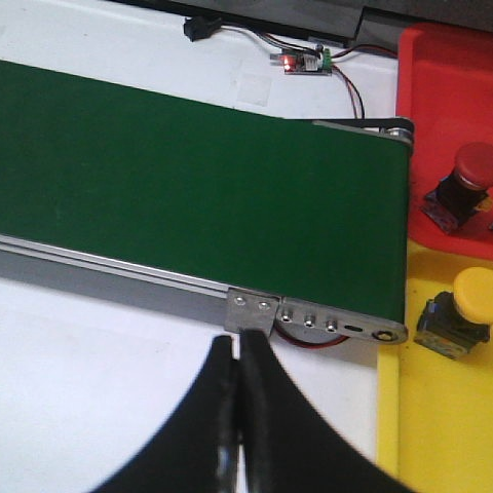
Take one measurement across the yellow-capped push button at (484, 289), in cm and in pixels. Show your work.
Actual span ≈ 3.6 cm
Opposite edges: (484, 268), (484, 324)
Apparent span = 324 - 268 = 56 px
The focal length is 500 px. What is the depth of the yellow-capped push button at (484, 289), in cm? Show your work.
Distance = focal length * actual span / apparent span = 500 * 3.6 / 56 = 32.1 cm
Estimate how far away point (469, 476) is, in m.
0.33
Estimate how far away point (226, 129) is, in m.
0.38
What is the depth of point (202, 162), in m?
0.36
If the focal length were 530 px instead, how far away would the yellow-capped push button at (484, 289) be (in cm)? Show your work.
Distance = focal length * actual span / apparent span = 530 * 3.6 / 56 = 34.1 cm
